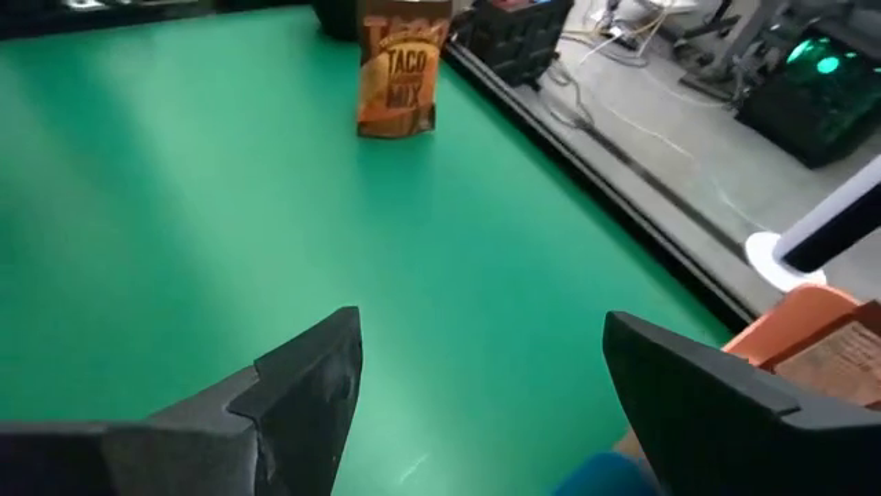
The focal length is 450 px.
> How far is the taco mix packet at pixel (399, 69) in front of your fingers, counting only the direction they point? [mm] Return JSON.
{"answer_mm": 309}
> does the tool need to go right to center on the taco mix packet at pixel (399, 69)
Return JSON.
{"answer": false}
